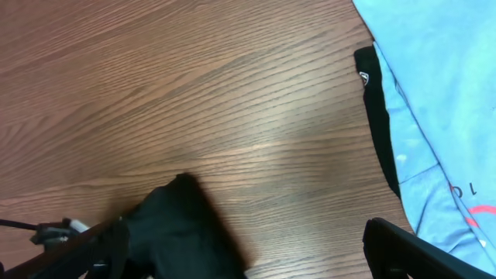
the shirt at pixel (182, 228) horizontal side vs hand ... left
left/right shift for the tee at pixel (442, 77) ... right by 8 inches
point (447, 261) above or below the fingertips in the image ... below
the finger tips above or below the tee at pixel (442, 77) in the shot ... below
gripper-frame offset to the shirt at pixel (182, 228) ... left by 3 inches / down by 7 inches / forward by 7 inches
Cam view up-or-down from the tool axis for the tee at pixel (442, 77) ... up
